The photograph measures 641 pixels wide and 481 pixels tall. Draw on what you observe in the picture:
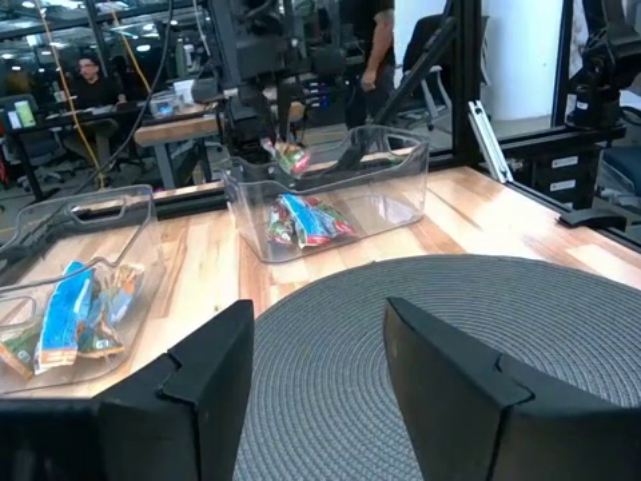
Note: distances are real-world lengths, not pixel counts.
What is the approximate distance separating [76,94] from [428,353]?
3831 mm

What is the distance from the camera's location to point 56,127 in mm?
3135

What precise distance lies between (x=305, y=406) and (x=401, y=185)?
1.081 ft

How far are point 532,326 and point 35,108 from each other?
3802 millimetres

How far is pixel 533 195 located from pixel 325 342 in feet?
1.384

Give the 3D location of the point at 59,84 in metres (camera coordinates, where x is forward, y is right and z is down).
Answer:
(3.404, -2.169, -1.296)

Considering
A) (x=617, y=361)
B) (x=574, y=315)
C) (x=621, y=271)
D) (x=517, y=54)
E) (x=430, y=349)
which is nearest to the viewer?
(x=430, y=349)

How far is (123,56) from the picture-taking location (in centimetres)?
316.1

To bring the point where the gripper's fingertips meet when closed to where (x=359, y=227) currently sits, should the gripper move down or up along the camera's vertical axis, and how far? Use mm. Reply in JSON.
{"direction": "up", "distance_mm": 36}

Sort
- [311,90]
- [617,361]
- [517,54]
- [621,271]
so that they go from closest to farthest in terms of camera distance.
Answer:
1. [617,361]
2. [621,271]
3. [311,90]
4. [517,54]

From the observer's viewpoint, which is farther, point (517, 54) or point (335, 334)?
point (517, 54)

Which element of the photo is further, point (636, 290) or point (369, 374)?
point (636, 290)

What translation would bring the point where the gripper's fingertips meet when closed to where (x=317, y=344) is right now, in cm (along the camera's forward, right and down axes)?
(25.8, -0.4, 6.8)

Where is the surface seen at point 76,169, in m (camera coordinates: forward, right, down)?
(3.375, -1.998, -0.587)

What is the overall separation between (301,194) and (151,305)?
20.7 centimetres

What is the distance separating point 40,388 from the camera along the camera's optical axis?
1.140ft

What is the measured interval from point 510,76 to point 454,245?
10.993ft

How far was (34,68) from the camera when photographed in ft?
10.998

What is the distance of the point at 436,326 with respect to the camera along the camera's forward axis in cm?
8.9

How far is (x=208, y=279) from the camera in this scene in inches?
19.72

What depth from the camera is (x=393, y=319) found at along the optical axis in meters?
0.099

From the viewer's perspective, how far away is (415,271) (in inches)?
18.35

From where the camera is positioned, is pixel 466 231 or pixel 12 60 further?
pixel 12 60

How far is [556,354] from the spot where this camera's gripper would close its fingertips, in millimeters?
287

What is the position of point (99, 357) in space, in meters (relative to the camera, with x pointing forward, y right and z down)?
(0.360, -0.193, 0.102)

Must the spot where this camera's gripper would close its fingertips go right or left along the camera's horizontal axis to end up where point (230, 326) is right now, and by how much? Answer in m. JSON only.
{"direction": "left", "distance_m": 0.019}

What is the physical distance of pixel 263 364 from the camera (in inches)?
13.79
